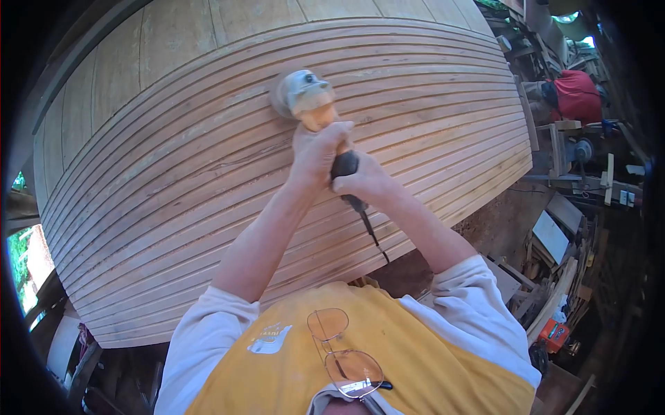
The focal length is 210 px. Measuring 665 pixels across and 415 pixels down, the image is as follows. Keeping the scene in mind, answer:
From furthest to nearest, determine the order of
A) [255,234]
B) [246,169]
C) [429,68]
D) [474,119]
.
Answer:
[474,119], [429,68], [246,169], [255,234]

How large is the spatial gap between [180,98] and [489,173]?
86.5 cm

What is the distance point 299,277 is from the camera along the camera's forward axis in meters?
0.448

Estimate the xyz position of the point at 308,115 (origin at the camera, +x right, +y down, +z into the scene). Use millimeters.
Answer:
(-40, -146, 310)

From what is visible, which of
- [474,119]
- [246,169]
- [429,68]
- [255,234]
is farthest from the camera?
[474,119]

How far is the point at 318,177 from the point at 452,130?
16.53 inches

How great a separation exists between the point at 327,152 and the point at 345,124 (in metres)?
0.057

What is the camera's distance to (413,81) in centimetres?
43.7

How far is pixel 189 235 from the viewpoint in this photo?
0.374 m

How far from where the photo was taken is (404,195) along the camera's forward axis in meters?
0.318

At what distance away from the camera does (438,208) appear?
1.687 ft

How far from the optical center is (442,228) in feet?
0.994

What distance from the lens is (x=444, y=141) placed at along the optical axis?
1.592ft

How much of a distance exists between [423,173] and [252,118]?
406 mm

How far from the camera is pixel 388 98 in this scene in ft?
1.414

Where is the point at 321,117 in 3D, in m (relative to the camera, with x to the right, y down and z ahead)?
(-0.019, -0.141, 0.311)

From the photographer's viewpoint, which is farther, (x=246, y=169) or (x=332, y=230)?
(x=332, y=230)

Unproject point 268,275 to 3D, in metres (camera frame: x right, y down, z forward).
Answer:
(-0.106, 0.108, 0.319)

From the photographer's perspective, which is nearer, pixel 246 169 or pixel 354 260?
pixel 246 169

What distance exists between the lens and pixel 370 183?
12.37 inches

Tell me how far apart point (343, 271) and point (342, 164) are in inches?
9.97

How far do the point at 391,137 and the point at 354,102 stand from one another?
0.376 ft
